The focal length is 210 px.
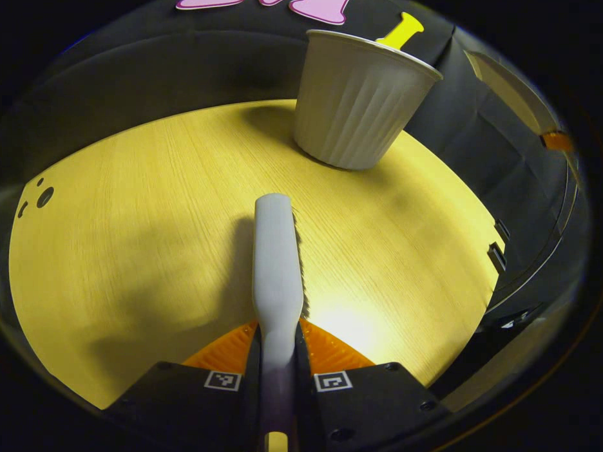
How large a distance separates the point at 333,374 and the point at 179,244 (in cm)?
18.1

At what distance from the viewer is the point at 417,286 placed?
21.4 centimetres

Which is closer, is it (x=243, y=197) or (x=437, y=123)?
(x=243, y=197)

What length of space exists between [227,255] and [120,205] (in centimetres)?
15.9

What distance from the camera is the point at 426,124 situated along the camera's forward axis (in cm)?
47.6

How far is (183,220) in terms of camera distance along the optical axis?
0.627 feet

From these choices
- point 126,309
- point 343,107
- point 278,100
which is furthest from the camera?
point 278,100

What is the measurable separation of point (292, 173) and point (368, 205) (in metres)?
0.114

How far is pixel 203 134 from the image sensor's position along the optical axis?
0.908 ft

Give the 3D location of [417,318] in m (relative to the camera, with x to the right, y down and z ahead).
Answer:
(0.139, 0.119, 0.190)

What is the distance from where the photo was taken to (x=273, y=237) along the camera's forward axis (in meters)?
0.153

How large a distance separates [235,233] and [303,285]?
0.089 m

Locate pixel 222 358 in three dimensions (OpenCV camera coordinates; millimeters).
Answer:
(-38, 78, 80)

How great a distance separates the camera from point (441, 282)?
0.742ft

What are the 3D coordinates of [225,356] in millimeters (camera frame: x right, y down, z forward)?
(-37, 78, 82)

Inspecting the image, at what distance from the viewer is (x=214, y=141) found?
0.271 meters

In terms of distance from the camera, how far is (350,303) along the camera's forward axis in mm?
186

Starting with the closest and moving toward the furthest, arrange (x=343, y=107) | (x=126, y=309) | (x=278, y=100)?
(x=126, y=309)
(x=343, y=107)
(x=278, y=100)

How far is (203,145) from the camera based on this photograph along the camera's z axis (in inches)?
10.34

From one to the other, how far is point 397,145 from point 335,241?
14.04 inches

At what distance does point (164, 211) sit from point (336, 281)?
0.663 ft

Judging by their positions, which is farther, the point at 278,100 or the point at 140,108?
the point at 278,100

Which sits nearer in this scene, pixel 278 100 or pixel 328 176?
pixel 328 176
